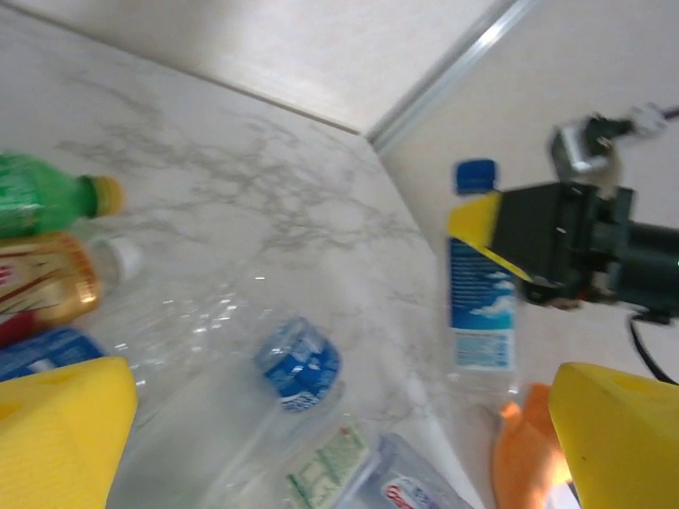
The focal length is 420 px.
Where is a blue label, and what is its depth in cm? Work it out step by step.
Pixel: (305, 375)
Edge pixels: (270, 338), (326, 394)
Size in pixels = sqrt((326 - 270)^2 + (394 - 338)^2) = 79 px
Actual size: about 6.1 cm
Distance = focal length * actual size / size in pixels = 420 * 6.1 / 79 = 32.4 cm
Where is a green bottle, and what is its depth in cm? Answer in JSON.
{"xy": [44, 198], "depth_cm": 24.9}
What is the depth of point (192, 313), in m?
0.336
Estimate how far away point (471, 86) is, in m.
0.739
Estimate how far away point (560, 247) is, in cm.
23.5
